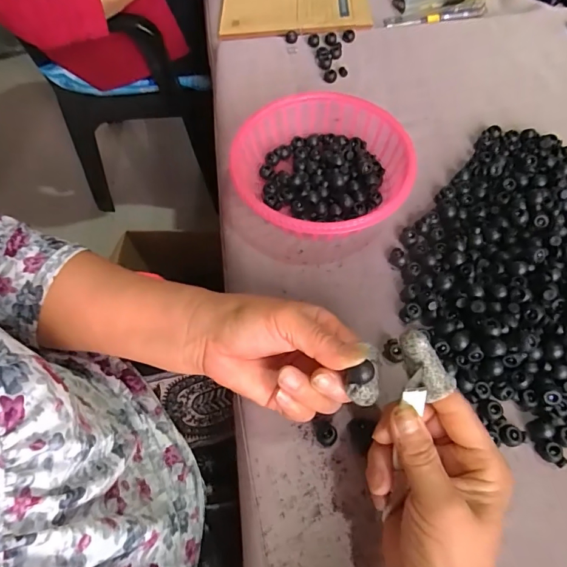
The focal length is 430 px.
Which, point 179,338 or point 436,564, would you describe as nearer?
point 436,564

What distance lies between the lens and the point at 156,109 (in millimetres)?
893

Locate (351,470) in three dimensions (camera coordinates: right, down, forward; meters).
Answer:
(0.051, 0.140, 0.322)

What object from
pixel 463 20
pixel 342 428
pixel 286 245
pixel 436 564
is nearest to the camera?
pixel 436 564

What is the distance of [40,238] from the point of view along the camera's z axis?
0.336 m

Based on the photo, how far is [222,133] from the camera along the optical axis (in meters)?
0.490

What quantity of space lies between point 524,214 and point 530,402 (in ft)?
0.553

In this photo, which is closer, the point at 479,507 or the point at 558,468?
the point at 479,507

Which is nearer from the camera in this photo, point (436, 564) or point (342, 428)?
point (436, 564)

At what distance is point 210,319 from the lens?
284 millimetres

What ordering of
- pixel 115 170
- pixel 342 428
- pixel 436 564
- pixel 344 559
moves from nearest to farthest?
pixel 436 564 → pixel 344 559 → pixel 342 428 → pixel 115 170

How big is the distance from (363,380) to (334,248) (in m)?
0.184

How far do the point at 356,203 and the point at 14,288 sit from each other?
30.0 cm

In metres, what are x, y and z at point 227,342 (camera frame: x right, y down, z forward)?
(-0.036, 0.038, 0.278)

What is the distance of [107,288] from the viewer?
12.44 inches

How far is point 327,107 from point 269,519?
38.6cm

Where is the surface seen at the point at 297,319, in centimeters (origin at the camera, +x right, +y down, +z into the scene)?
(0.8, 2.2, 26.7)

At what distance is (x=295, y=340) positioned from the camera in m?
0.266

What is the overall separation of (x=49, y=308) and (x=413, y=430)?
10.47 inches

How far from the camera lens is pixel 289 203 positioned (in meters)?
0.426

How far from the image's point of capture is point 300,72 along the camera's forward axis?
1.782 ft

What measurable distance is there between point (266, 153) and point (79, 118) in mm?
675

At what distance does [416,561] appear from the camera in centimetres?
23.2
